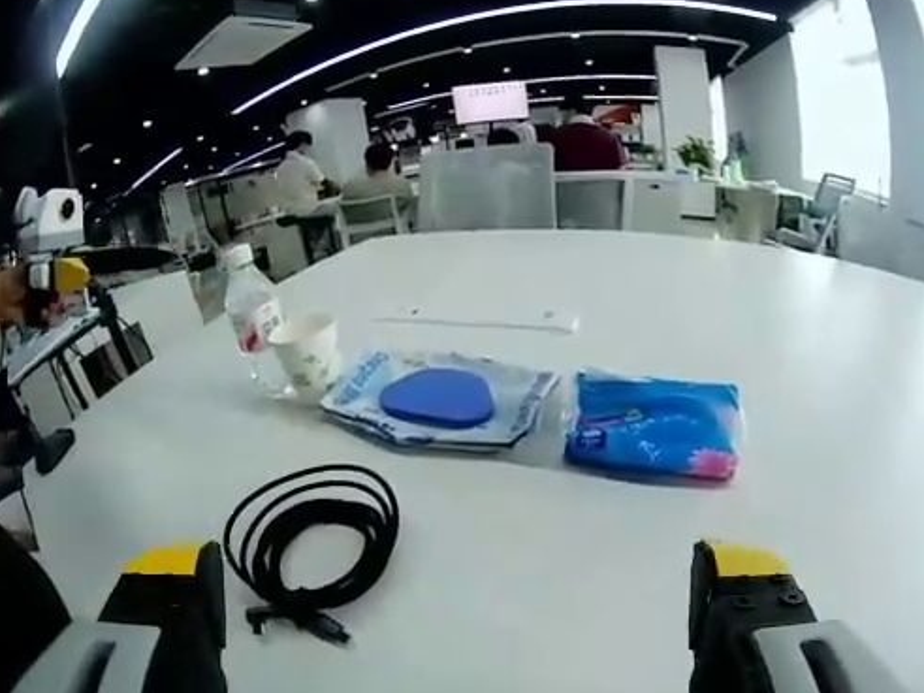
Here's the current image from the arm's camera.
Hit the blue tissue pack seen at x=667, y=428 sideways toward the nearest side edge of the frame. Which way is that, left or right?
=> right
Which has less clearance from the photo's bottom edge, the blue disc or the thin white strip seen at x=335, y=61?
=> the blue disc
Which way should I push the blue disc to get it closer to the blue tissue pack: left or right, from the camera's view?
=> right
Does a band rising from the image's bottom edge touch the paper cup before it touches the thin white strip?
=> yes
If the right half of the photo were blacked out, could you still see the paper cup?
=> yes
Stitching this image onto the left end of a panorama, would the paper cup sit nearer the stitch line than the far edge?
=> no
